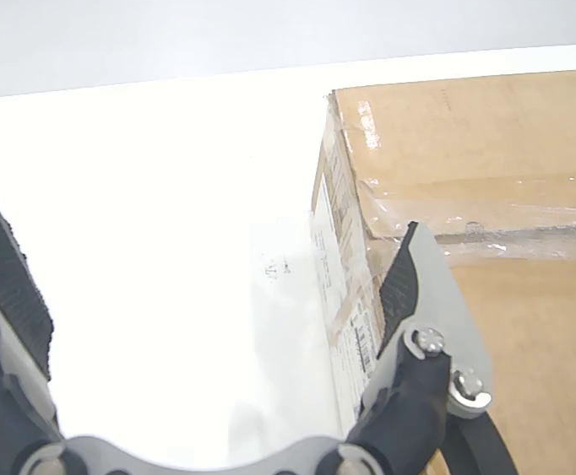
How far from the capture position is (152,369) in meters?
0.346

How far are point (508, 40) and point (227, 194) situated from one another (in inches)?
58.31

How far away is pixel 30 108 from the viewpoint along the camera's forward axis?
476 millimetres

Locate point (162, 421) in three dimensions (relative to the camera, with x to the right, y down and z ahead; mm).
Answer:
(-103, 153, 329)

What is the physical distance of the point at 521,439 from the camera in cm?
19.5

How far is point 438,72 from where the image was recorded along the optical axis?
520mm

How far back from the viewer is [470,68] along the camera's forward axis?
1.720 feet

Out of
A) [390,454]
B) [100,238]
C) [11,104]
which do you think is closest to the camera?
[390,454]

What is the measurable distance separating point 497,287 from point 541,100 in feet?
0.430

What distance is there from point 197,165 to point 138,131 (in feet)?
0.318

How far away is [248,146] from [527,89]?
0.274 meters

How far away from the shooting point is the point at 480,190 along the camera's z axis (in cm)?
24.0

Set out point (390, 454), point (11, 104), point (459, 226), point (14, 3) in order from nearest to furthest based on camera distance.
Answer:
point (390, 454), point (459, 226), point (11, 104), point (14, 3)

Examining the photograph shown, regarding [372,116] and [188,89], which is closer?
[372,116]

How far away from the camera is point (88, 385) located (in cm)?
33.5

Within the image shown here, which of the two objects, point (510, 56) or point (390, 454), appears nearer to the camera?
point (390, 454)

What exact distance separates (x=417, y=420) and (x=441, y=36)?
1666 millimetres

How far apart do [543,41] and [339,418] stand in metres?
1.647

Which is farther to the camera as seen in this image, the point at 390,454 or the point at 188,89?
the point at 188,89

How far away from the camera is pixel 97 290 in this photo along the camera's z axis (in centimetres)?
37.3

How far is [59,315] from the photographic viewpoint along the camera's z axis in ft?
1.181

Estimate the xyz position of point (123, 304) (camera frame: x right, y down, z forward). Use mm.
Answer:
(-155, 66, 369)

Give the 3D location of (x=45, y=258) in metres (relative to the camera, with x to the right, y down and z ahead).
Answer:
(-0.251, 0.024, 0.384)
